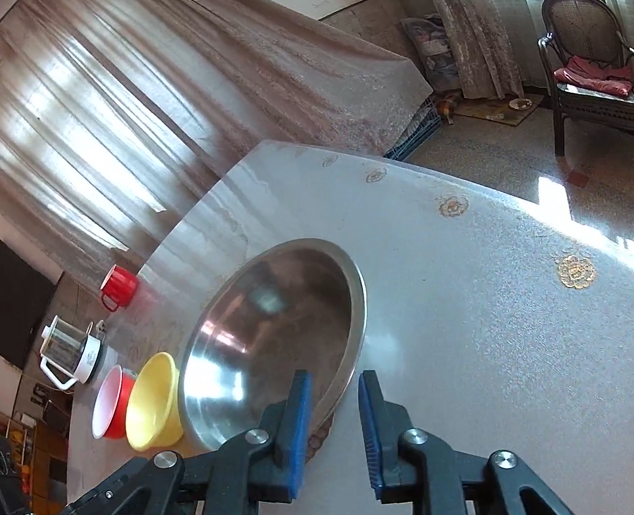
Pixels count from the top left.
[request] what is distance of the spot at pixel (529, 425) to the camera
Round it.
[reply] 4in
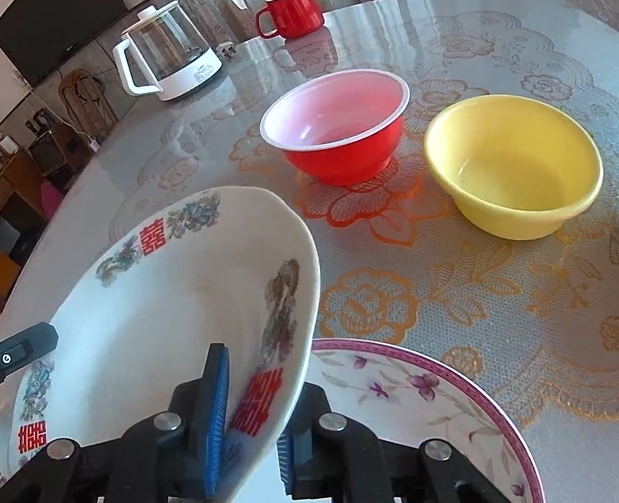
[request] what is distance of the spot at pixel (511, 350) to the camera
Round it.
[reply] 6in
